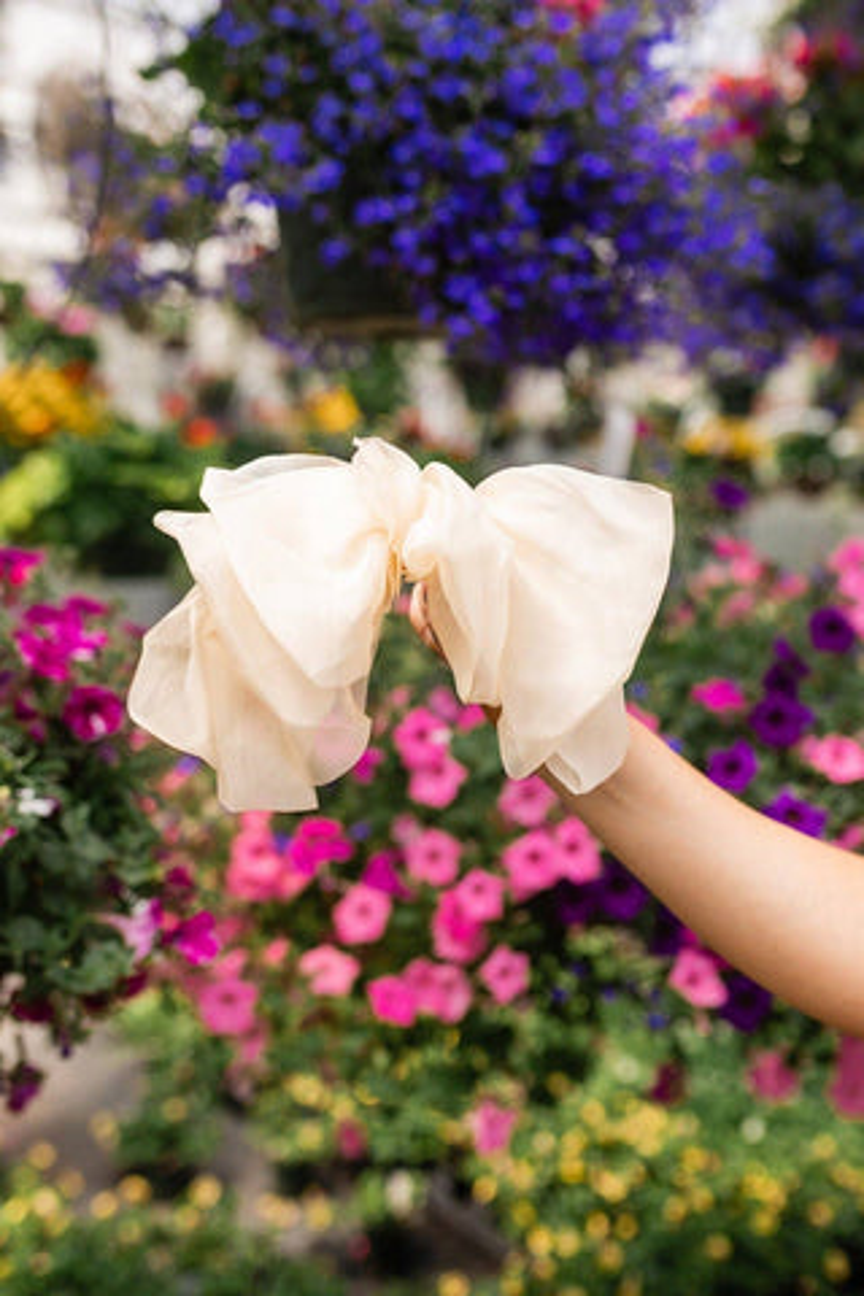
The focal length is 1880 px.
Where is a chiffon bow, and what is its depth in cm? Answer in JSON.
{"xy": [346, 568], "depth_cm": 99.4}
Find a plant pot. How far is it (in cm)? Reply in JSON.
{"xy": [341, 290], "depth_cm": 178.4}
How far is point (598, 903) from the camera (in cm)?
157.2
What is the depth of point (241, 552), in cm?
97.2
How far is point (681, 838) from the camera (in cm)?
106.8
